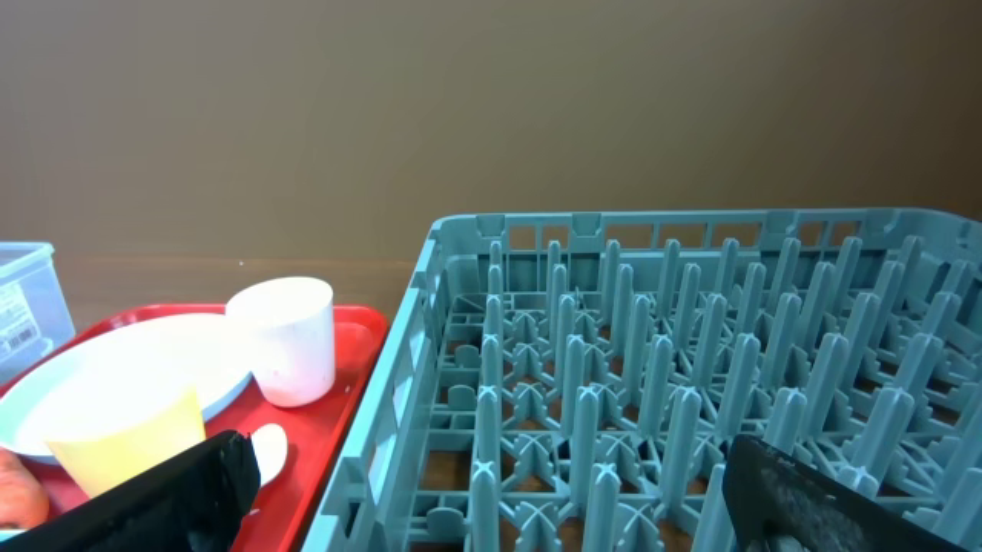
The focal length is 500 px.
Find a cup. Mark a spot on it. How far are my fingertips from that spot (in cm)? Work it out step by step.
Where the fingertips would meet: at (485, 456), depth ≈ 9.5 cm
Cup: at (281, 308), depth ≈ 37.3 cm
Ahead = object depth - fingertip depth = 37.3 - 9.5 = 27.8 cm
Right of the fingertips ≈ -15.3 cm
Down from the fingertips ≈ -0.9 cm
Total distance = √(ahead² + right² + down²) = √(27.8² + (-15.3)² + (-0.9)²) = 31.7 cm
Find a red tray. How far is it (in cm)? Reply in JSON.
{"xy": [315, 423], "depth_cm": 36.6}
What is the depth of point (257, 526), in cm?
28.8
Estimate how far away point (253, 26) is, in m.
0.561
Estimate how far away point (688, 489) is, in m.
0.307
